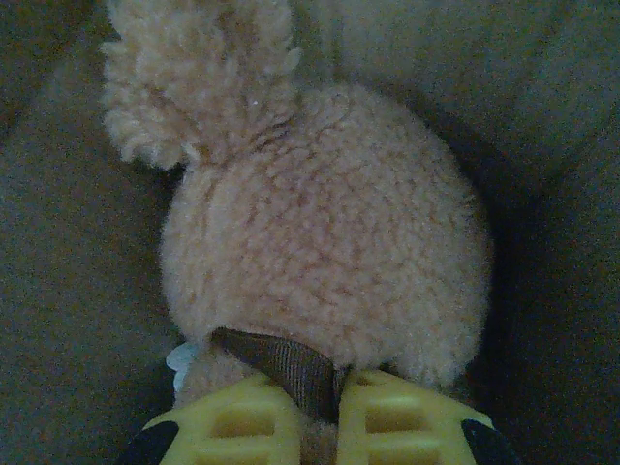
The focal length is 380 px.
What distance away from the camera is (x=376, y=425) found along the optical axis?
0.230 feet

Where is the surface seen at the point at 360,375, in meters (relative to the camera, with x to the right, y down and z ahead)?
(0.011, 0.030, 0.082)

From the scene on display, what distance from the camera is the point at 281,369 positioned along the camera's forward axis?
0.078m

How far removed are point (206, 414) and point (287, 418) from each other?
0.014 meters

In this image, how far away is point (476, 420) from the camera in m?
0.064

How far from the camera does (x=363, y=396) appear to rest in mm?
71

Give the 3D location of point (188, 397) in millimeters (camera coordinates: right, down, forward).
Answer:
(-30, 39, 92)

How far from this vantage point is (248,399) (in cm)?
7.1

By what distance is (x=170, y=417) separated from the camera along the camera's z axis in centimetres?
6.6

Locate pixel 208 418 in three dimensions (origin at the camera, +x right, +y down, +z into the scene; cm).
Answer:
(-1.7, 3.1, 6.5)

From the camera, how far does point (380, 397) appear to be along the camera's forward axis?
0.234 feet

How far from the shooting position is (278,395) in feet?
0.237

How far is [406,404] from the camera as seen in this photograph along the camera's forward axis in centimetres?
6.9
